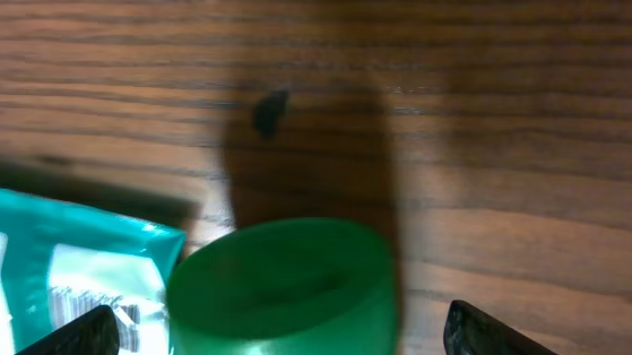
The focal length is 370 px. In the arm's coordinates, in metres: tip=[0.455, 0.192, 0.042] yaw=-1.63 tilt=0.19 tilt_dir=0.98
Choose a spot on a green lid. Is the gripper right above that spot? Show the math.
Green lid: at (286, 351)
Where the gripper would land: (274, 336)
Error right in the image ≈ 0.004 m
Error up in the image ≈ 0.001 m
Image right, in the arm's axes = (cos(yaw), sin(yaw)) = (cos(-1.63), sin(-1.63)) = (-0.059, -0.998)
Image up, in the arm's axes = (-sin(yaw), cos(yaw)) = (0.998, -0.059)
Move = error right × image right + error up × image up = 0.004 × (-0.059, -0.998) + 0.001 × (0.998, -0.059) = (0.001, -0.004) m
Target = tip + move = (0.455, 0.192) + (0.001, -0.004) = (0.456, 0.188) m
Distance to move = √(0.001² + (-0.004)²) = 0.004 m
Lined up (within 0.02 m)? 0.004 < 0.02, so yes
